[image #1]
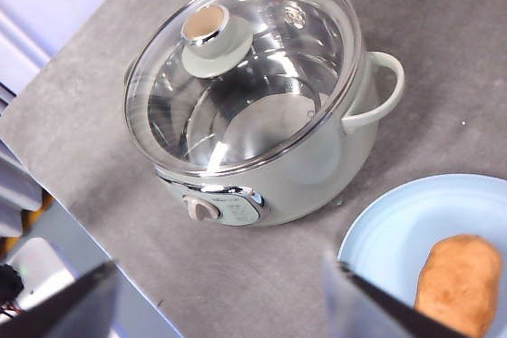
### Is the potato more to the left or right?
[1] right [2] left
[1] right

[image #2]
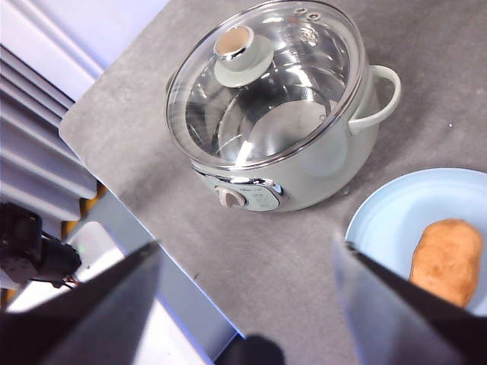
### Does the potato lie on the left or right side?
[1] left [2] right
[2] right

